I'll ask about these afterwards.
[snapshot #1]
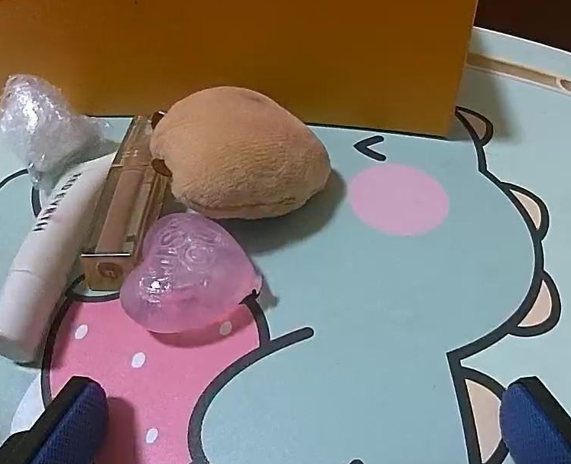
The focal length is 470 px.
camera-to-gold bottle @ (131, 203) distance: 14.2cm
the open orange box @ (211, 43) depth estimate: 16.5cm
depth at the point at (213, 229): 13.3cm
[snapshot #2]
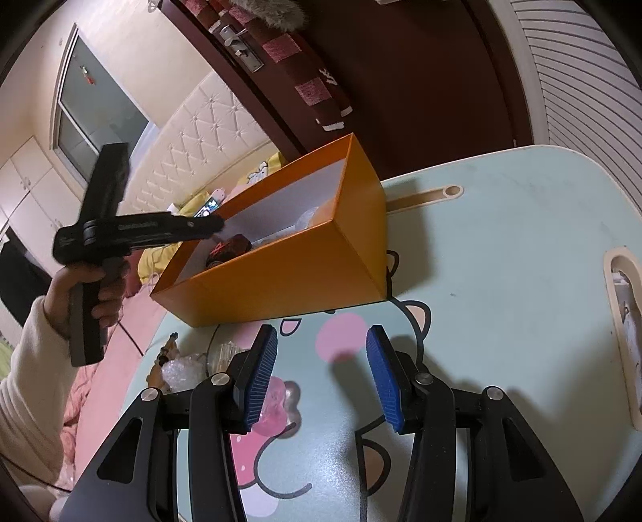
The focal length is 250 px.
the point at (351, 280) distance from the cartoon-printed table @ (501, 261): 9.2cm
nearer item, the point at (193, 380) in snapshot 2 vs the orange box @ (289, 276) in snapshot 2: the orange box @ (289, 276) in snapshot 2
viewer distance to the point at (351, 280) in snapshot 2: 14.0cm
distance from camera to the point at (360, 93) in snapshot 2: 54.7cm
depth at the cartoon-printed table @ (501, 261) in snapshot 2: 11.6cm
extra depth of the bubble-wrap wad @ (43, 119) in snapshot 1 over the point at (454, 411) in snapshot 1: 5.0cm
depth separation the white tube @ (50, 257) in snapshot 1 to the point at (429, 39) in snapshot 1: 2.2cm
